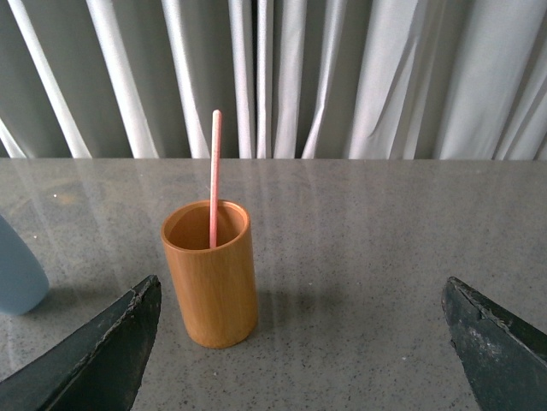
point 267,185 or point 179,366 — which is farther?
point 267,185

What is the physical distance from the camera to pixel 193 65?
61.3cm

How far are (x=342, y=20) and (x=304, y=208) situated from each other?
0.314 meters

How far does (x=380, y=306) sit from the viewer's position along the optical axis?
0.389 meters

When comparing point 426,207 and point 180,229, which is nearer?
point 180,229

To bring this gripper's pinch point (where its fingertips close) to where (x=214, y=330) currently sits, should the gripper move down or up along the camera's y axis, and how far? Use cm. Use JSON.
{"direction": "down", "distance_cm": 9.6}

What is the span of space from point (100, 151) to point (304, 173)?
45.3 centimetres

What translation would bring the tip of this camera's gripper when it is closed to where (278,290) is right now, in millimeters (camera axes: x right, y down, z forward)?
(-2, 76, 311)

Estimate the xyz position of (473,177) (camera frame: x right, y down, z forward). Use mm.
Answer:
(372, -58, 630)

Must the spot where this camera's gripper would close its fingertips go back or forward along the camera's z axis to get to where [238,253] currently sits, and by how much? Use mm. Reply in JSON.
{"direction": "forward", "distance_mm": 194}

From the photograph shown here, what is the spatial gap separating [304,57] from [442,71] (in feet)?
0.828

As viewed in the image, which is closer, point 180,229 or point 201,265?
point 201,265

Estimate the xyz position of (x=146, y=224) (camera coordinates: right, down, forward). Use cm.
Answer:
(-19.7, 2.5, 52.8)

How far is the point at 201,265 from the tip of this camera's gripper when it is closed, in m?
0.195

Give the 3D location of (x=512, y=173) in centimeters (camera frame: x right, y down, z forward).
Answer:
(45.6, -6.8, 64.3)

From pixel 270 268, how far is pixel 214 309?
5.54 inches

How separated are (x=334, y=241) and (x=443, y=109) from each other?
383mm

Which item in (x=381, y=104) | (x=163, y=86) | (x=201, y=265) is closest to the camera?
(x=201, y=265)

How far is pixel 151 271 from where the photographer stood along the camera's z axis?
1.453ft

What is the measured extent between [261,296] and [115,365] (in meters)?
0.336

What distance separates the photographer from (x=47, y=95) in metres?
0.682

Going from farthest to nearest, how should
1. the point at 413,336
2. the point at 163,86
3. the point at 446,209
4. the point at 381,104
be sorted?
the point at 163,86 > the point at 381,104 > the point at 446,209 > the point at 413,336

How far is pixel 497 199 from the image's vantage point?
571mm

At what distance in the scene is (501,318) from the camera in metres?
0.079

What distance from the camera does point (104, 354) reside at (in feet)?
0.232

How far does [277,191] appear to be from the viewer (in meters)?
0.603

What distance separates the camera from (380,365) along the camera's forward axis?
12.93 inches
